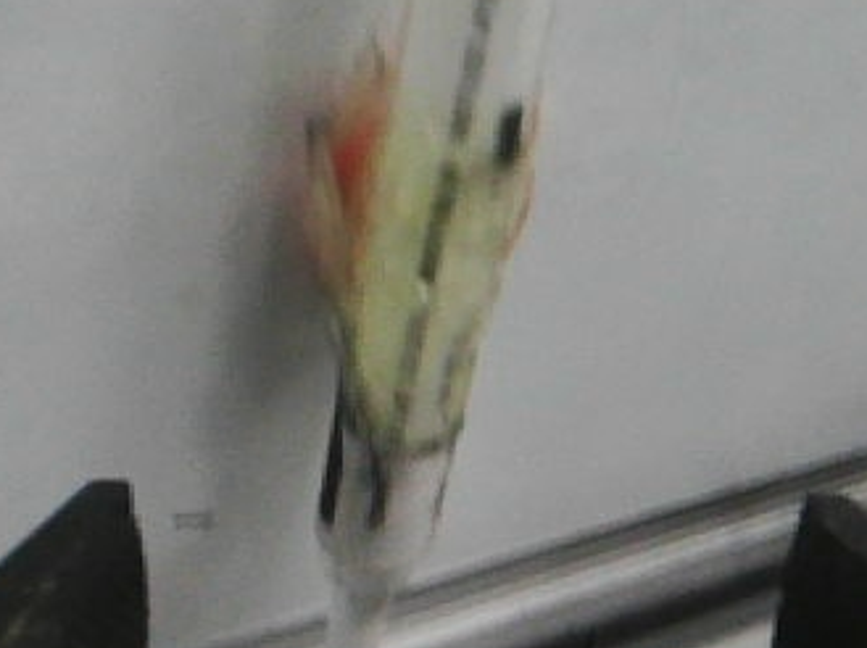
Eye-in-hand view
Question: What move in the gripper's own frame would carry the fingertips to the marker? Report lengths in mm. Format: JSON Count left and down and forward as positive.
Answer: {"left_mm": 4, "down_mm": -31, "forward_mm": 28}

